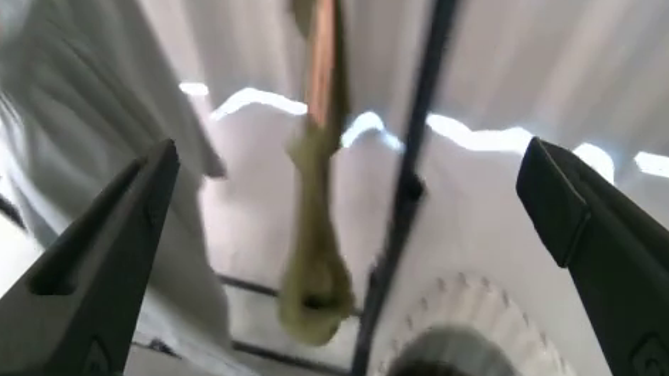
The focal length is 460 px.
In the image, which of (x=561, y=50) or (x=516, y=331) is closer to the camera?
(x=516, y=331)

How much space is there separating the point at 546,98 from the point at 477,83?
0.611ft

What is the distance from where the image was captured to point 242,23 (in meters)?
1.239

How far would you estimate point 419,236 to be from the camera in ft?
4.268

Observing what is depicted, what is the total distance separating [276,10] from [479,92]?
1.971ft

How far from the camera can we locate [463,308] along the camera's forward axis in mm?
799

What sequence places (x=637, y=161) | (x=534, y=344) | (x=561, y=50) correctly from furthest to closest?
(x=637, y=161), (x=561, y=50), (x=534, y=344)

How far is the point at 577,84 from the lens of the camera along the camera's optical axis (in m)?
1.183

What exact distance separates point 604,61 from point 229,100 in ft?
3.454

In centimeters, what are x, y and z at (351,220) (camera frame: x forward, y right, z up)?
(132.7, 4.9, -9.1)

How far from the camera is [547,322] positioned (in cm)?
118.4

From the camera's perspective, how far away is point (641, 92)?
1.161m

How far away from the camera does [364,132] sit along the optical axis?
4.826ft

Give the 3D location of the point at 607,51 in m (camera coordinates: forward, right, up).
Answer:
(1.080, 0.639, 0.321)

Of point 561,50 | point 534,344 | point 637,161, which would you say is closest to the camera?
point 534,344

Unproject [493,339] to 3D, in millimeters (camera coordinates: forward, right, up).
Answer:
(825, 277, -264)

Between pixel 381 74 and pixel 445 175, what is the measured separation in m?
0.364

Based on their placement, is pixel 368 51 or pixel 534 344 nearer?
pixel 534 344

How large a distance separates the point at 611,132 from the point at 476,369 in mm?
814

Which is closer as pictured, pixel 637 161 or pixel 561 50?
pixel 561 50

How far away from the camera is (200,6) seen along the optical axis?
3.788ft

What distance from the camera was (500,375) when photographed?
2.875ft

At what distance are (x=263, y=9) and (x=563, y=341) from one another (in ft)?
3.693
